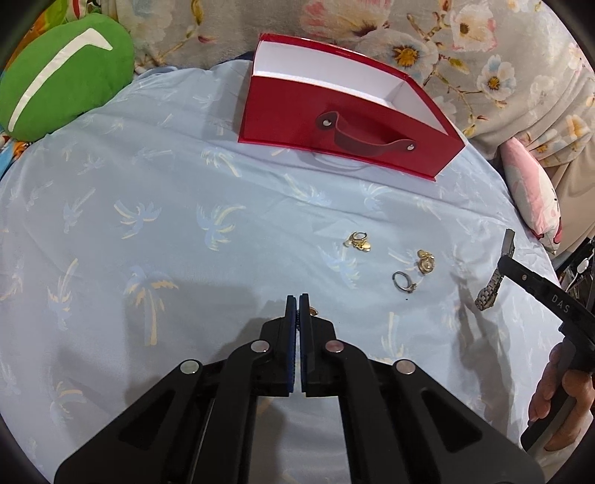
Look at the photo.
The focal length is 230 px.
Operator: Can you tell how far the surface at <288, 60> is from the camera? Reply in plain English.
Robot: It's 34.7 cm away.
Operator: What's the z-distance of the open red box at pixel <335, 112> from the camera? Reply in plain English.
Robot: That's 22.4 cm.
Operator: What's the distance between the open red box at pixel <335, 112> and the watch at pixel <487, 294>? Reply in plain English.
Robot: I get 25.9 cm.
